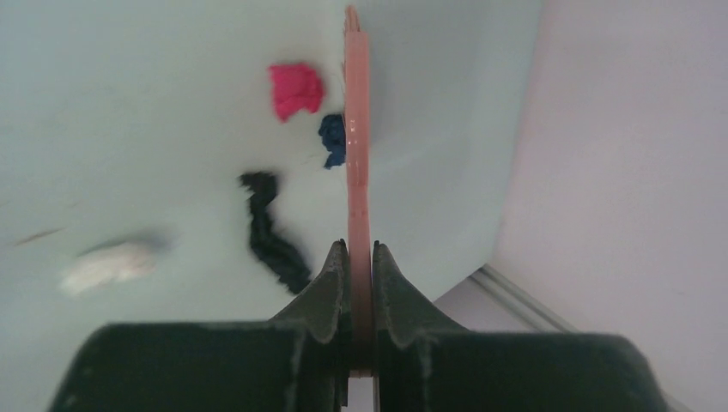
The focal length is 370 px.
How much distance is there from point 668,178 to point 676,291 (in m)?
0.122

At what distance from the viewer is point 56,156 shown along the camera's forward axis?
0.610 ft

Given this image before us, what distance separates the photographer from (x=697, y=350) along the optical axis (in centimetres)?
37.2

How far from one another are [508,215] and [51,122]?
48.2 centimetres

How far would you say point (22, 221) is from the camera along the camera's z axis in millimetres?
191

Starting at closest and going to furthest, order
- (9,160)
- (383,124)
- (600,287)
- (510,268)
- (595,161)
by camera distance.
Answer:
(9,160) → (383,124) → (595,161) → (600,287) → (510,268)

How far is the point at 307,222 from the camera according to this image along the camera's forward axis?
311 millimetres

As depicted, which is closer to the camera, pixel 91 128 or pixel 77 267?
pixel 91 128

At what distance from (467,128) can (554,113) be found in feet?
0.326

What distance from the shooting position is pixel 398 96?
303mm

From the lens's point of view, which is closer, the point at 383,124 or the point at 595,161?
the point at 383,124

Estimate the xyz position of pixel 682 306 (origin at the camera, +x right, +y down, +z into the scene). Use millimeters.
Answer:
(316, 101, 366)

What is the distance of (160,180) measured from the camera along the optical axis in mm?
222

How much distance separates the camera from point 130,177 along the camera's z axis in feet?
0.692

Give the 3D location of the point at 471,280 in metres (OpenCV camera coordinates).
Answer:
(0.168, 0.119, 0.596)

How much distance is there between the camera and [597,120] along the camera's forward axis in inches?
14.11

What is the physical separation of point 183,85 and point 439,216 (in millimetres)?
301

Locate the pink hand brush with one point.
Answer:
(357,129)
